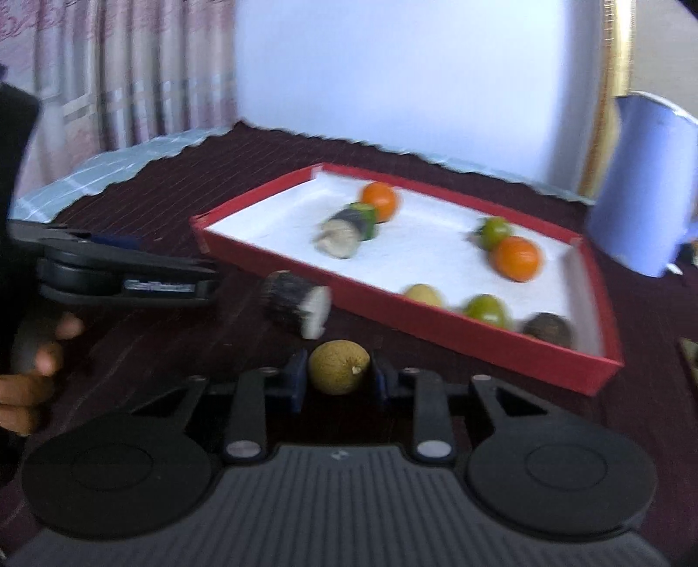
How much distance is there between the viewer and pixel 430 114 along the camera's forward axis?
2.647 ft

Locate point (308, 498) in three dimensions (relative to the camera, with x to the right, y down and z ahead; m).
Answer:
(-0.005, 0.036, 0.044)

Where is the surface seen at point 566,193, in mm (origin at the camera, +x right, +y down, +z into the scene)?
(462, -173, 533)

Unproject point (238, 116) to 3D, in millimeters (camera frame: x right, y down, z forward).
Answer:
(-408, -651, 1146)

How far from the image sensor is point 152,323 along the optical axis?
0.195m

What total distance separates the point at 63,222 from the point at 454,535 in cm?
50.2

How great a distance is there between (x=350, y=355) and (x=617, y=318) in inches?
10.61

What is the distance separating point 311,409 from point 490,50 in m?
0.898

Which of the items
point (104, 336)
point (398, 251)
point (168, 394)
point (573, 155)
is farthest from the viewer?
point (573, 155)

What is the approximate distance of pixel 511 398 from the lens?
7.4 centimetres

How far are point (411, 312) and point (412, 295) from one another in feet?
0.050

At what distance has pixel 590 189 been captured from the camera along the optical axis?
56.8 centimetres

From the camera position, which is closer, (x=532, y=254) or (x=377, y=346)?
(x=377, y=346)

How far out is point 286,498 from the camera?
0.044m

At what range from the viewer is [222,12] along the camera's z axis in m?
0.890

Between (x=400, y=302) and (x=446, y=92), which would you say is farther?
(x=446, y=92)

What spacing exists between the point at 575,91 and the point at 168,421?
93.9 centimetres

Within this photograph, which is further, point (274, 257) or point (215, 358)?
point (274, 257)

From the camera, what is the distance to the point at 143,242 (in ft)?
0.924

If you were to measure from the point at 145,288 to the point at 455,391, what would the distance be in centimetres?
12.5

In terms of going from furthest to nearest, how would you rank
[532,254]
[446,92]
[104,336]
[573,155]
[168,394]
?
[446,92], [573,155], [532,254], [104,336], [168,394]

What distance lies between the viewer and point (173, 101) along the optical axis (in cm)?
88.5

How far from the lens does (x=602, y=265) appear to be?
29.7 centimetres
